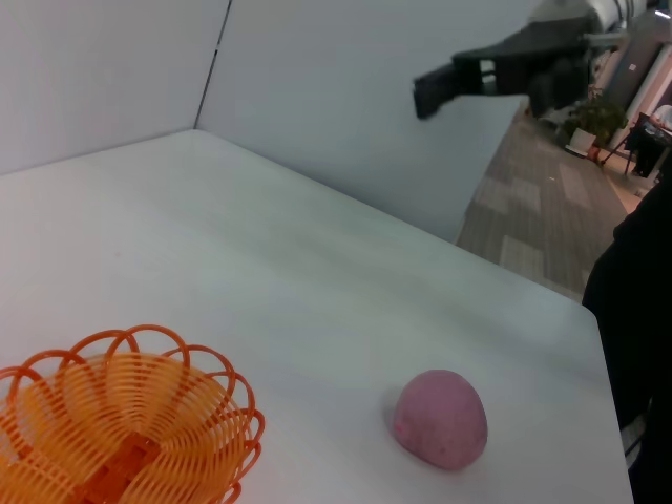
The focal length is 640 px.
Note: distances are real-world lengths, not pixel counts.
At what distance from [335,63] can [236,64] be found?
138 mm

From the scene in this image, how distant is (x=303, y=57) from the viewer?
0.842 meters

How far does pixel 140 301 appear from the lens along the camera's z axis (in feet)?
1.599

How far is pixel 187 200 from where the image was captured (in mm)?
683

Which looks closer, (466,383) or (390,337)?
(466,383)

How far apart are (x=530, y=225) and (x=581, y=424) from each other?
3.298 metres

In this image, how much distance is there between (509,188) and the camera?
4308mm

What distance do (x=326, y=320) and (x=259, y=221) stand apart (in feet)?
0.608

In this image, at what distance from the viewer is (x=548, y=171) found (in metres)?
5.294

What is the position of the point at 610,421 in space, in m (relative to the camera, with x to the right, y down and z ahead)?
(0.253, 0.150, 0.581)

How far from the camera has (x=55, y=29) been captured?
22.30 inches

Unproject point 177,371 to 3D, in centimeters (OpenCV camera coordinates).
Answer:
(-8.9, 6.9, 38.0)

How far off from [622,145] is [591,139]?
312 millimetres

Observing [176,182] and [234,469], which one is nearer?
[234,469]

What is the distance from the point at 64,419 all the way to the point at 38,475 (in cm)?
3.1

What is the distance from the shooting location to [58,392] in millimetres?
331

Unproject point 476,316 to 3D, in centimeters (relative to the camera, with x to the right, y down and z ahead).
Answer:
(15.6, 6.6, 68.1)

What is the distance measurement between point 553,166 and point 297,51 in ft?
16.871

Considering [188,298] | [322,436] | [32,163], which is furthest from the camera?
[32,163]

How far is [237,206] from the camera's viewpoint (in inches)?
28.19

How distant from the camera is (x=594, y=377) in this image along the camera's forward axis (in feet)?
2.133

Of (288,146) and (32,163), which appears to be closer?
(32,163)

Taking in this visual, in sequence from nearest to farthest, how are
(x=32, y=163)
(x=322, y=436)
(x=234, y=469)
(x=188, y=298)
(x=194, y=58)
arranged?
1. (x=234, y=469)
2. (x=322, y=436)
3. (x=188, y=298)
4. (x=32, y=163)
5. (x=194, y=58)
